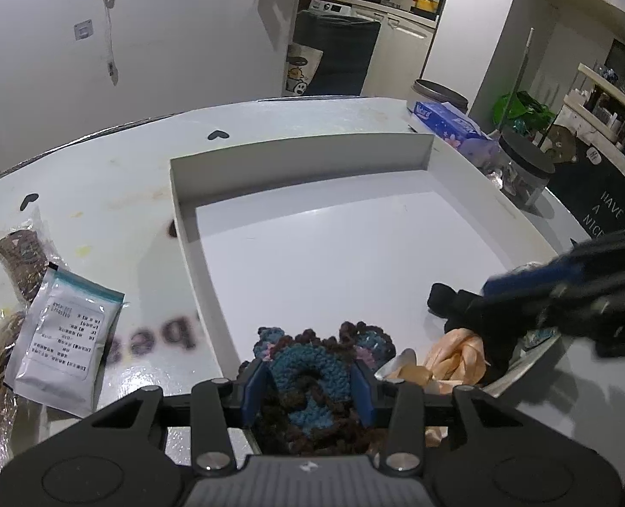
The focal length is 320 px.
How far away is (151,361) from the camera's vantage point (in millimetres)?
189

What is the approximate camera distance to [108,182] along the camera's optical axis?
1.002 ft

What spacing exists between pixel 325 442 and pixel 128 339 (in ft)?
0.515

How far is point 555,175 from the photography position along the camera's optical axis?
123.7cm

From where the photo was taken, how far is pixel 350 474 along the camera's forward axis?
0.052m

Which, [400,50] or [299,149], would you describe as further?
[400,50]

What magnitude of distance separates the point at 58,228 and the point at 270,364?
272mm

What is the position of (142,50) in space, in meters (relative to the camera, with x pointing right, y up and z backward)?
(-0.512, 0.653, -0.744)

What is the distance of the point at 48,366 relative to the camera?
0.480 ft

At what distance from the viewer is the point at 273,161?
30.8 cm

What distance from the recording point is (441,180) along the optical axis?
0.387 metres

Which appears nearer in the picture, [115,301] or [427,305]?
[115,301]

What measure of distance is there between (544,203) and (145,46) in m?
1.101

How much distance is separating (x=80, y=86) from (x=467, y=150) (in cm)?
105.9

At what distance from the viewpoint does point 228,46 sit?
87.9 centimetres

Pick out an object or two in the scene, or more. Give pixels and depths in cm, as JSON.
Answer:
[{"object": "tray", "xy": [300, 162], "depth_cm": 32.4}, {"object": "crocheted scrunchie", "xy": [309, 379], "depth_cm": 14.7}]

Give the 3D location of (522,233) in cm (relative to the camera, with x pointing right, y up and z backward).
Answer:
(23.0, 2.9, -29.7)
